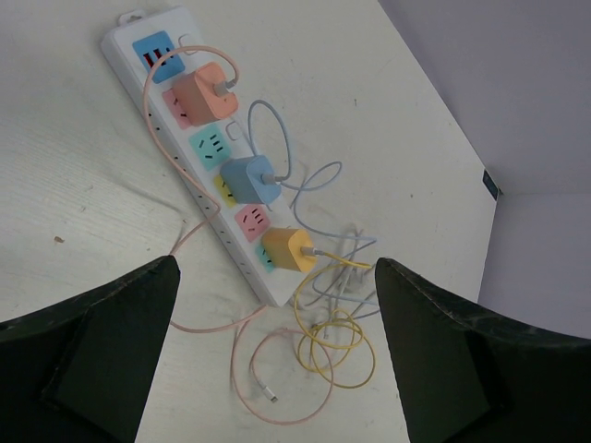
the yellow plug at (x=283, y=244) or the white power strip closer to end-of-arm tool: The yellow plug.
